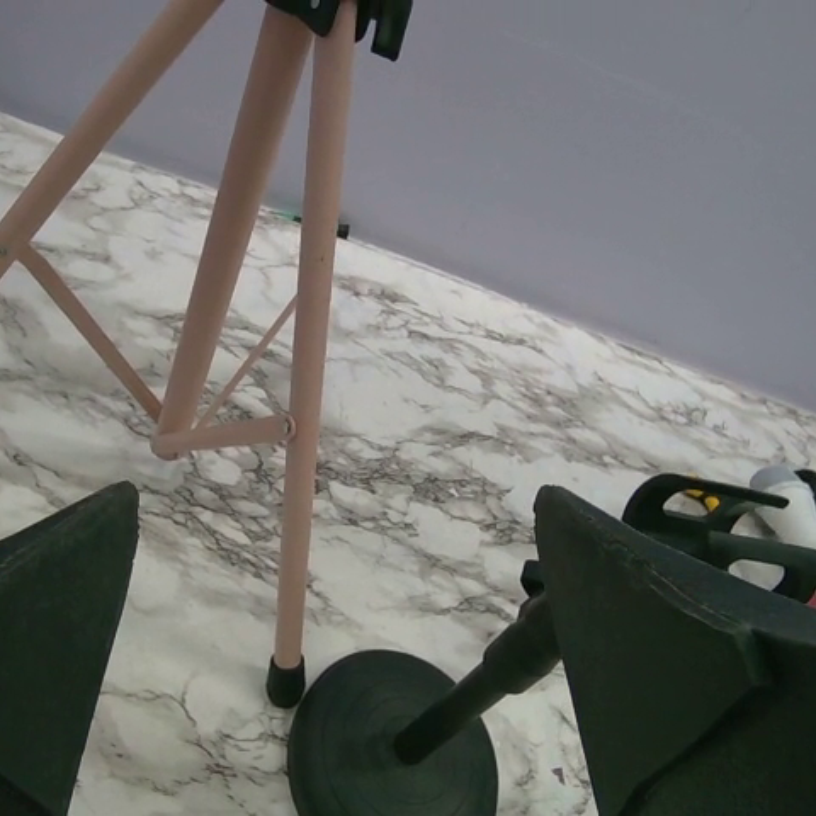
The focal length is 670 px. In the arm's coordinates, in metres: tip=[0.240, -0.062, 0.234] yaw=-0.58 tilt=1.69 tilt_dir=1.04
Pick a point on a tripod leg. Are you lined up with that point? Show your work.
Tripod leg: at (283, 46)
Going straight down, the gripper lands at: (161, 806)
Error right in the image ≈ -0.039 m (measured in the arm's xy plane; from this camera angle, the point appears right of the landing spot)
Error up in the image ≈ 0.168 m
Image right, in the arm's axes = (cos(yaw), sin(yaw)) = (cos(-0.58), sin(-0.58)) = (0.836, -0.548)
Image up, in the arm's axes = (-sin(yaw), cos(yaw)) = (0.548, 0.836)
Move = error right × image right + error up × image up = -0.039 × (0.836, -0.548) + 0.168 × (0.548, 0.836) = (0.059, 0.162) m
Goal = tip + move = (0.240, -0.062) + (0.059, 0.162) = (0.299, 0.100) m
Distance to move = √(0.059² + 0.162²) = 0.172 m
Lined up (within 0.02 m)? 0.172 ≥ 0.02, so no
